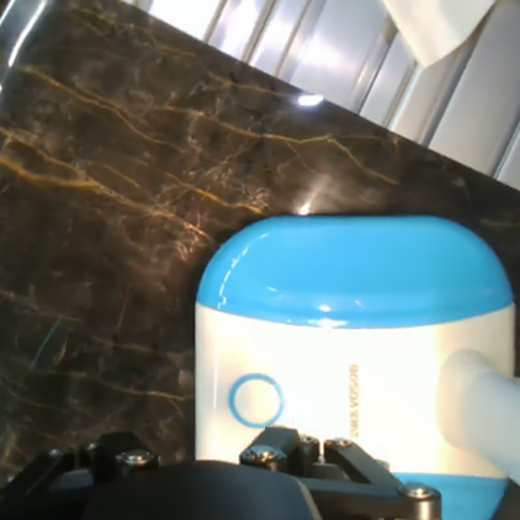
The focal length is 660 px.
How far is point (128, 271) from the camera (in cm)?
33.8
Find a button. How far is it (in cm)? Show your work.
Pixel: (257, 399)
Endpoints: (229, 400), (283, 400)
Apparent span = 283 − 229 = 54 px
True span ≈ 2.6 cm
Distance from the camera = focal length × true span ÷ apparent span = 660 × 2.6 ÷ 54 = 31.8 cm
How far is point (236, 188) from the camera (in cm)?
33.8
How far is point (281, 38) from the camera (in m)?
0.34
